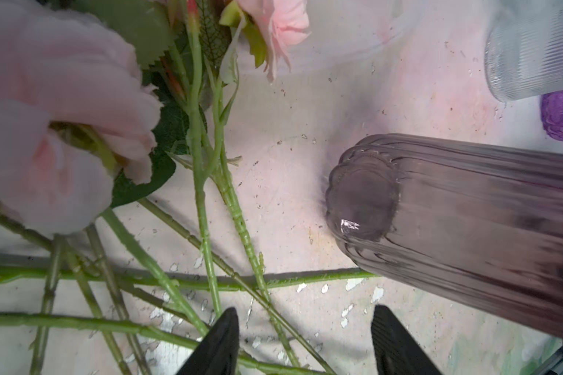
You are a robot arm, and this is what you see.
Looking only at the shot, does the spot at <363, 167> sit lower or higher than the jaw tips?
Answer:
The spot at <363, 167> is higher in the shot.
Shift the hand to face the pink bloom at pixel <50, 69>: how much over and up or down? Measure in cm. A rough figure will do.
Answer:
7 centimeters to the left and 8 centimeters up in the tool frame.
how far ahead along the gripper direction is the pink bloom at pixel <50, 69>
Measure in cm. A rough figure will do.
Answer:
It's 1 centimeter.
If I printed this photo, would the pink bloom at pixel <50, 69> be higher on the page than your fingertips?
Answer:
Yes.
